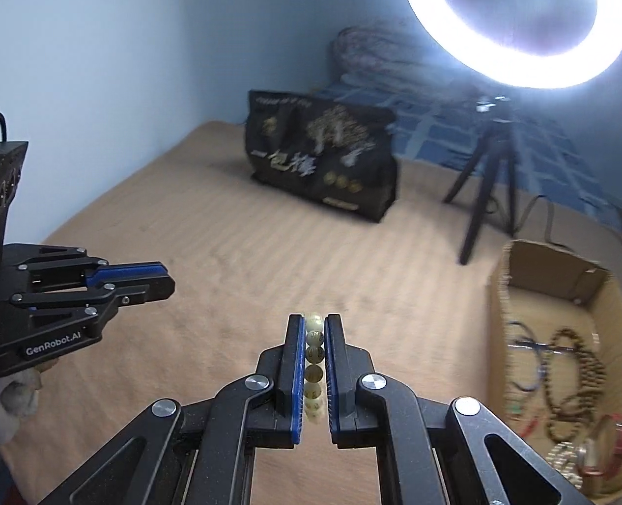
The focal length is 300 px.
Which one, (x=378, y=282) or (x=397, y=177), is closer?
(x=378, y=282)

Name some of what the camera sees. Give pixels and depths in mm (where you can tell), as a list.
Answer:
- pale yellow bead bracelet [314,361]
- box [566,273]: 254 mm

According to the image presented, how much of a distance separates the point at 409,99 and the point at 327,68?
0.357 m

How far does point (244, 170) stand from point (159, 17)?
390mm

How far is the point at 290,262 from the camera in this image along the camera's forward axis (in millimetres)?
341

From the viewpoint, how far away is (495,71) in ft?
0.767

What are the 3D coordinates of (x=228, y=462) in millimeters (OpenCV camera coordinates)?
(-17, 42, 48)

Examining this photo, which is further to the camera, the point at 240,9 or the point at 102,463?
the point at 240,9

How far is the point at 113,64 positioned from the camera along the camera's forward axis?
0.387m

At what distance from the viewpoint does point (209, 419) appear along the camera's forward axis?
63 millimetres

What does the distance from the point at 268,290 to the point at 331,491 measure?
0.204m

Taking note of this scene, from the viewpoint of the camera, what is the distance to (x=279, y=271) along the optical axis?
331mm

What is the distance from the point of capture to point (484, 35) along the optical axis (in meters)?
0.217

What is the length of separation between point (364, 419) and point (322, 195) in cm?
36.4

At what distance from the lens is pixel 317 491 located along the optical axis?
0.169m

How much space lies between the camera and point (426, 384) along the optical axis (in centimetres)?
22.7

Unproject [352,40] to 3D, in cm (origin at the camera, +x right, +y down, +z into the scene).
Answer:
(14.7, -76.5, 89.1)
